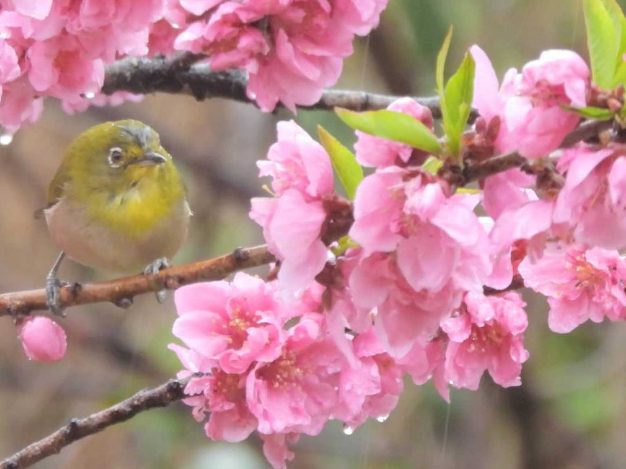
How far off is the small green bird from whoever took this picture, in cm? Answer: It's 59.0 cm away.
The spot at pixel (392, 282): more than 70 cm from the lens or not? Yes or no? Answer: No.
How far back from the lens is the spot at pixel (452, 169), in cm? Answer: That's 34.1 cm.
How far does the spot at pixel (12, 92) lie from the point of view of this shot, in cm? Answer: The spot at pixel (12, 92) sits about 43.3 cm away.
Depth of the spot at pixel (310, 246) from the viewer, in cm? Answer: I'd say 35.6 cm.
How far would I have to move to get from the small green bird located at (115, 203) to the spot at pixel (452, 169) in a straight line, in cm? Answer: Best guess: 26.2 cm.
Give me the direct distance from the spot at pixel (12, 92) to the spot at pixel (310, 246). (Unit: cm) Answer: I'd say 11.2 cm.
